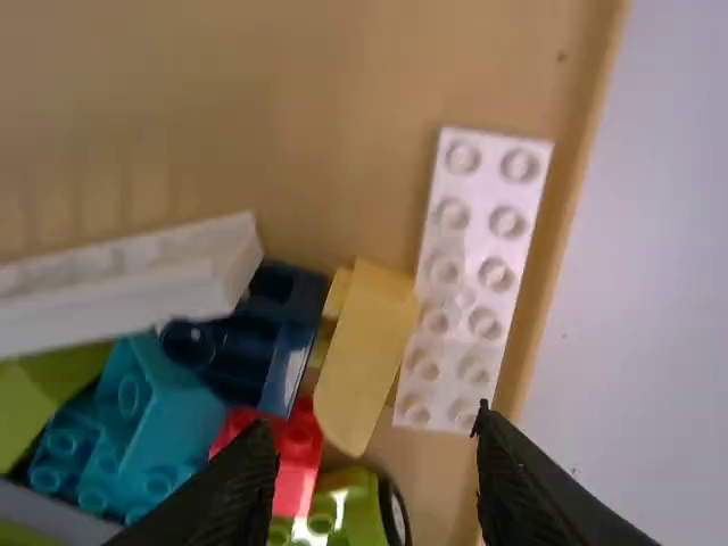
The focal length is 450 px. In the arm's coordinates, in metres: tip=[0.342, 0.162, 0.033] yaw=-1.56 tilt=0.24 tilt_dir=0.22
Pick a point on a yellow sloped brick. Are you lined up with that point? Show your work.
Yellow sloped brick: at (364, 361)
Going straight down, the gripper lands at: (380, 379)
Error right in the image: about -0.005 m
Error up in the image: about 0.006 m
Image right, in the arm's axes = (cos(yaw), sin(yaw)) = (cos(-1.56), sin(-1.56)) = (0.011, -1.000)
Image up, in the arm's axes = (-sin(yaw), cos(yaw)) = (1.000, 0.011)
Move = error right * image right + error up * image up = -0.005 * (0.011, -1.000) + 0.006 * (1.000, 0.011) = (0.006, 0.005) m
Goal = tip + move = (0.342, 0.162) + (0.006, 0.005) = (0.348, 0.167) m
Distance to move = sqrt(0.006^2 + 0.005^2) = 0.008 m
Lined up (within 0.02 m)? 0.008 < 0.02, so yes
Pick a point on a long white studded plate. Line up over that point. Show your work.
Long white studded plate: at (474, 279)
Going straight down, the gripper lands at: (380, 379)
Error right in the image: about 0.028 m
Error up in the image: about 0.025 m
Image right, in the arm's axes = (cos(yaw), sin(yaw)) = (cos(-1.56), sin(-1.56)) = (0.011, -1.000)
Image up, in the arm's axes = (-sin(yaw), cos(yaw)) = (1.000, 0.011)
Move = error right * image right + error up * image up = 0.028 * (0.011, -1.000) + 0.025 * (1.000, 0.011) = (0.025, -0.028) m
Goal = tip + move = (0.342, 0.162) + (0.025, -0.028) = (0.367, 0.134) m
Distance to move = sqrt(0.025^2 + (-0.028)^2) = 0.038 m
Lined up already (within 0.02 m)? 0.038 >= 0.02, so no
